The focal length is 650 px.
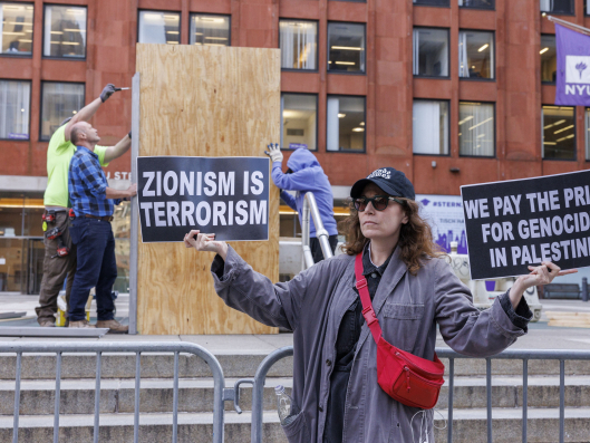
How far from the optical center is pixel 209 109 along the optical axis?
7143 millimetres

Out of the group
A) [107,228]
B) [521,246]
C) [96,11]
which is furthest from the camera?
[96,11]

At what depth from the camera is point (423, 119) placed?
26.3 meters

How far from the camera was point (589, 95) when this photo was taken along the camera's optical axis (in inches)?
770

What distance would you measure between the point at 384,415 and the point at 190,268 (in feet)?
15.6

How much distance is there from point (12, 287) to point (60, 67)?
8433mm

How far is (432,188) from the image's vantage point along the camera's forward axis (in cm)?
2585

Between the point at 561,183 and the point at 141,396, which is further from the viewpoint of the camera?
the point at 141,396

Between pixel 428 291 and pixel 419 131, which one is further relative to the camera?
pixel 419 131

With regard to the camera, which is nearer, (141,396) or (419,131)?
(141,396)

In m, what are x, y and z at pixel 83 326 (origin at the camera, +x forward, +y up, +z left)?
(6.49, -1.04, 2.10)

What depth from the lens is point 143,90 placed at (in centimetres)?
707

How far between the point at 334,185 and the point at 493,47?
919cm

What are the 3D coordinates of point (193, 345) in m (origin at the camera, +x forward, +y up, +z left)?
(3.26, -0.62, 0.51)

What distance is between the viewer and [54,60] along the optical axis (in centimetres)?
2448

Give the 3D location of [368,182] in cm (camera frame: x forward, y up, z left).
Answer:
(261, 16, -30)

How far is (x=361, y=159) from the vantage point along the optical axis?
2536 centimetres

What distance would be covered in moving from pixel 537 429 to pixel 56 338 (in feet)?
13.6

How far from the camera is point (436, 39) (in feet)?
87.8

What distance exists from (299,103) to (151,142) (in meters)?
19.3

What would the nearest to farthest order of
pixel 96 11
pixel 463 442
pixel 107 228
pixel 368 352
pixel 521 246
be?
pixel 368 352 < pixel 521 246 < pixel 463 442 < pixel 107 228 < pixel 96 11

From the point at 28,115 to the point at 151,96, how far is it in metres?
19.3

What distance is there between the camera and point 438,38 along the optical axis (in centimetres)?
2678
